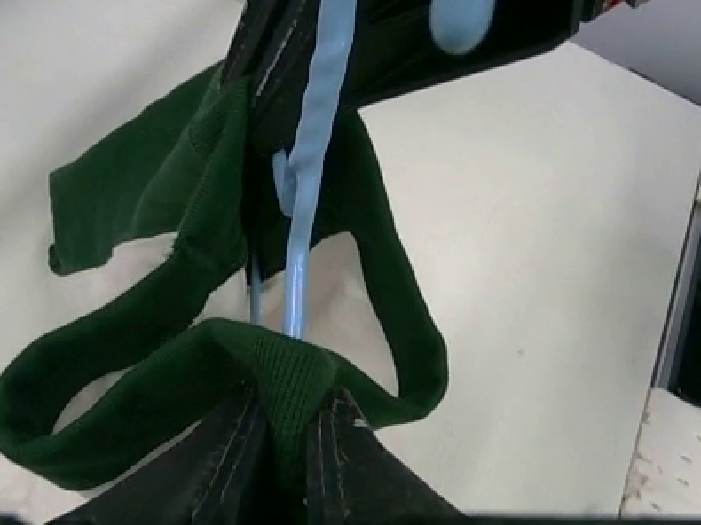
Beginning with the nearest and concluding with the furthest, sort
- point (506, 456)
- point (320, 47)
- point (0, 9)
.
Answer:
point (320, 47)
point (506, 456)
point (0, 9)

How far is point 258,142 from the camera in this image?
168 mm

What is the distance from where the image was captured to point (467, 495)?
40.8cm

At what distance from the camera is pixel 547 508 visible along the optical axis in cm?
41.6

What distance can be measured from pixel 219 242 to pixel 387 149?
409 mm

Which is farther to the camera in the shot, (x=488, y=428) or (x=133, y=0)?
(x=133, y=0)

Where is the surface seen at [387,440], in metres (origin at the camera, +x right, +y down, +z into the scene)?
(0.022, 0.109, 0.416)

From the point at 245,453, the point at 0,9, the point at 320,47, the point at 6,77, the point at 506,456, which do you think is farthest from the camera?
the point at 0,9

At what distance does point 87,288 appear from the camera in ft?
1.40

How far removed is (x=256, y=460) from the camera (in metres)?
0.10

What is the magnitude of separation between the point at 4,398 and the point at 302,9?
10.9 centimetres

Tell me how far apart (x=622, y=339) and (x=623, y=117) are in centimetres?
24.9

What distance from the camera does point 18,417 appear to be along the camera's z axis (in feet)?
0.51

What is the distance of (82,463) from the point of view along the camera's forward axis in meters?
0.15

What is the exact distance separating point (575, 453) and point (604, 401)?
0.159ft

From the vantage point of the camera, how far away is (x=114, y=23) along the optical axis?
1.868 feet

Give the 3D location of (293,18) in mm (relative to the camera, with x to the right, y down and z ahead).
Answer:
(-12, -51, 150)

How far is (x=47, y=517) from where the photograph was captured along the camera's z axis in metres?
0.34

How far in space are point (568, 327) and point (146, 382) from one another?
0.41m

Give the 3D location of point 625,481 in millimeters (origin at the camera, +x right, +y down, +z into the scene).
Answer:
(176, 140, 440)

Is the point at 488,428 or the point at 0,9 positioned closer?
the point at 488,428

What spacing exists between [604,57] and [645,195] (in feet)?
0.59

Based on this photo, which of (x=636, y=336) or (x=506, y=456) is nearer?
(x=506, y=456)
